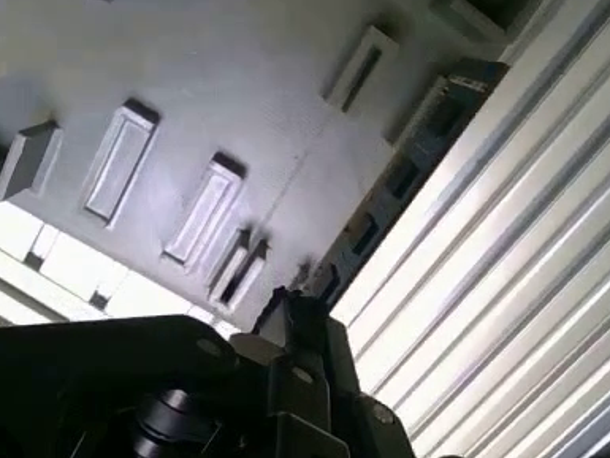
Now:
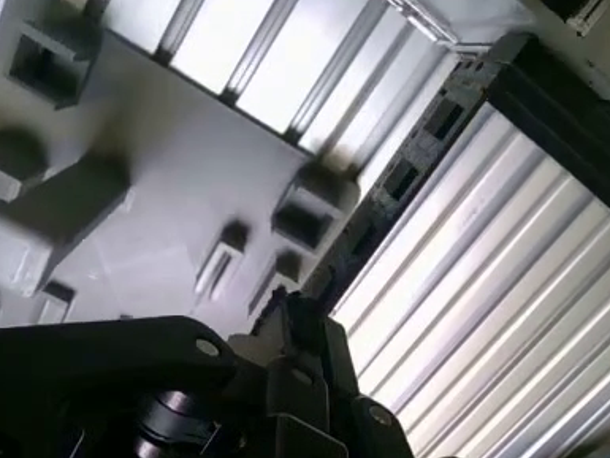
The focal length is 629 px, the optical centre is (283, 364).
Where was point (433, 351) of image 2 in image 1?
[605, 214]
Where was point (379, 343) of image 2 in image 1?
[539, 202]
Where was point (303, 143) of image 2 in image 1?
out of view
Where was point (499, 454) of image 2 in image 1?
out of view
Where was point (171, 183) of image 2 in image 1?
out of view
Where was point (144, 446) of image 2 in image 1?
on the gripper
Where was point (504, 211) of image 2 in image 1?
out of view
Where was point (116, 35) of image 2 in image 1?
out of view
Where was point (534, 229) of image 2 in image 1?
out of view
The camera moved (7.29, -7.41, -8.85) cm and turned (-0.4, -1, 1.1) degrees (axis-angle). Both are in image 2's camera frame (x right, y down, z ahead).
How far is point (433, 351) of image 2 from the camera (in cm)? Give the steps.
In image 1: (605, 214)
Lens distortion: small
Corrected for the turn = (605, 214) rotated by (0.4, 1, -1.1) degrees = (617, 202)
Disparity in x = 617 − 433 = 184 px
Pixels from centre = 617 − 283 = 334 px
Depth = (focal length × move right − pixels from centre × move ahead) ÷ disparity = (629 × 7.29 − 334 × (-8.85)) ÷ 184 = (4585.41 − (-2955.9)) ÷ 184 = 7541.31 ÷ 184 = 41.0 cm
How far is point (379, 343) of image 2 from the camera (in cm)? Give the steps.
In image 1: (539, 202)
Lens distortion: small
Corrected for the turn = (539, 202) rotated by (0.4, 1, -1.1) degrees = (549, 191)
Disparity in x = 549 − 379 = 170 px
Pixels from centre = 549 − 283 = 266 px
Depth = (focal length × move right − pixels from centre × move ahead) ÷ disparity = (629 × 7.29 − 266 × (-8.85)) ÷ 170 = (4585.41 − (-2354.1)) ÷ 170 = 6939.51 ÷ 170 = 40.8 cm
